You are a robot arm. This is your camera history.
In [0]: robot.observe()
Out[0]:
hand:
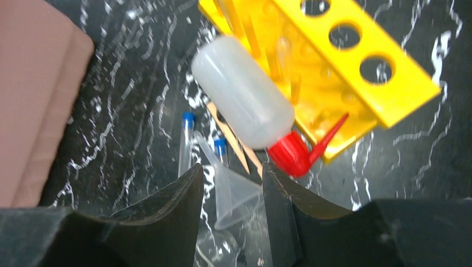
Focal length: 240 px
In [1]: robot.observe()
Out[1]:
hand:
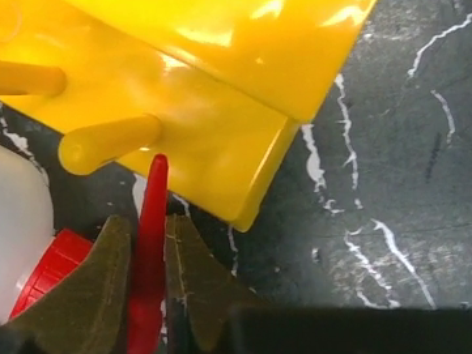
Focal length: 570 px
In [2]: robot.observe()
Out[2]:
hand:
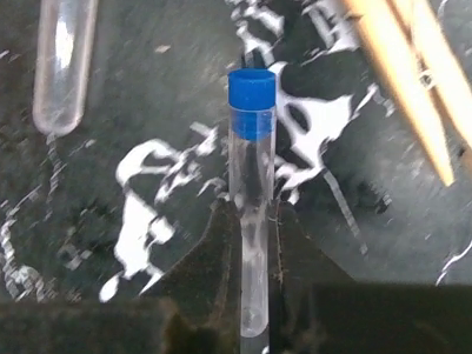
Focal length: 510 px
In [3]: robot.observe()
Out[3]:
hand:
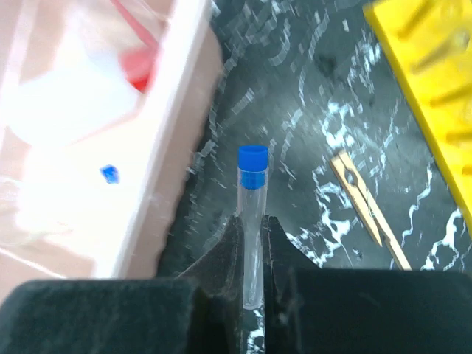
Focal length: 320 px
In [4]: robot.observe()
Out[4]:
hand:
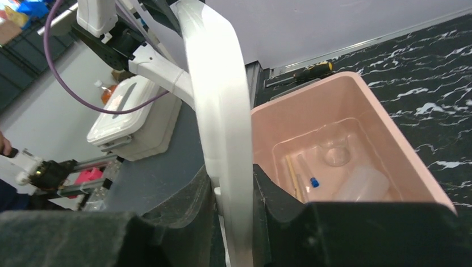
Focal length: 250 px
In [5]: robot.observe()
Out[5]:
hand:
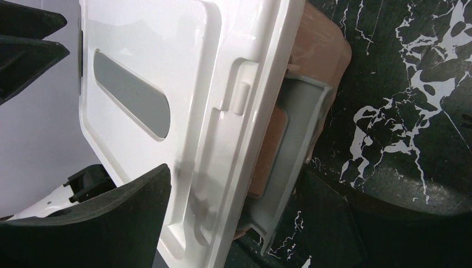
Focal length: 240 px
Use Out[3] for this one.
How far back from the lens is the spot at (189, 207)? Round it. Estimated at 33 cm.
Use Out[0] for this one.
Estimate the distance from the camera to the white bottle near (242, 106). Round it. It's about 22 cm away.
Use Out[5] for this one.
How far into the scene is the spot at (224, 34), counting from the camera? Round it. Somewhere near 12 cm.
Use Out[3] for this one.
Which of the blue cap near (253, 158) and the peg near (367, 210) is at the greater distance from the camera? The peg is the farther one.
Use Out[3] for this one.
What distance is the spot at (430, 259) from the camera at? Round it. Roughly 28 cm.
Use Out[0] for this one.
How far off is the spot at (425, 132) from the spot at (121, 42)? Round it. Best guess: 36 cm.
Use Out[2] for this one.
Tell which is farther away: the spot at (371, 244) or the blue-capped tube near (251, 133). Probably the spot at (371, 244).
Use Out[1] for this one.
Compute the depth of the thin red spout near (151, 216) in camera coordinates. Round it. Roughly 13 cm from the viewpoint.
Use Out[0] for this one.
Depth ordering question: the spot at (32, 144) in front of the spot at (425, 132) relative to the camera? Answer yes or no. No.
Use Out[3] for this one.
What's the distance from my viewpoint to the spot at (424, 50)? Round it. 26 cm from the camera.
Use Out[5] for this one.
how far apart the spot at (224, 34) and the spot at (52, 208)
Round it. They're about 44 cm apart.
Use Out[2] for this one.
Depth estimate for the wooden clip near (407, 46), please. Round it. Estimated at 12 cm.
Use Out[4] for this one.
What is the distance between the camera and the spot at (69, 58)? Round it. Roughly 234 cm.
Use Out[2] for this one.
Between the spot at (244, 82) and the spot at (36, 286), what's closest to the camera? The spot at (244, 82) is closer to the camera.
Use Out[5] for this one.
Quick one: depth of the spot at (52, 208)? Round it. Looks like 39 cm.
